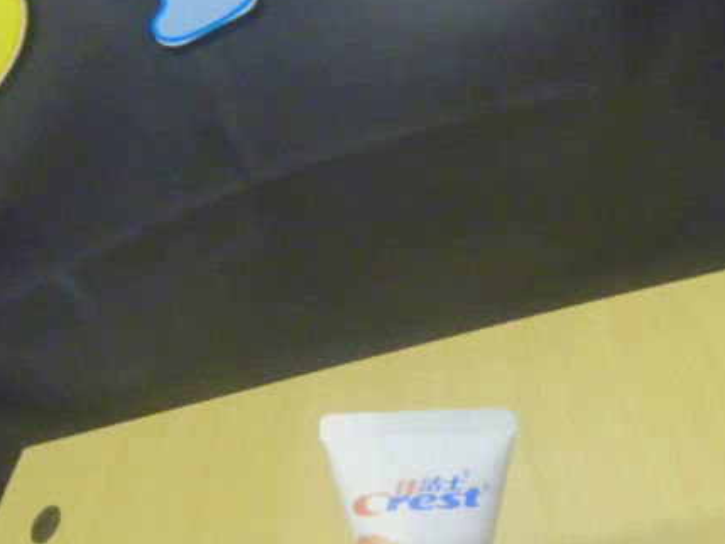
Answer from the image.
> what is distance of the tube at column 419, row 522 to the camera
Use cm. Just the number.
10.7
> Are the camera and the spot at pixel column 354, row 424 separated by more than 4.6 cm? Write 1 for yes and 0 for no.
1
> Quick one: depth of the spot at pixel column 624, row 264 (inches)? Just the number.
19.3
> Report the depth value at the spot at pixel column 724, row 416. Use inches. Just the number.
11.9
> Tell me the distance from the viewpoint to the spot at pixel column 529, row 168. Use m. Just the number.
0.459
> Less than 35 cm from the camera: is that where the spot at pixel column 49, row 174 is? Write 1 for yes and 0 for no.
0
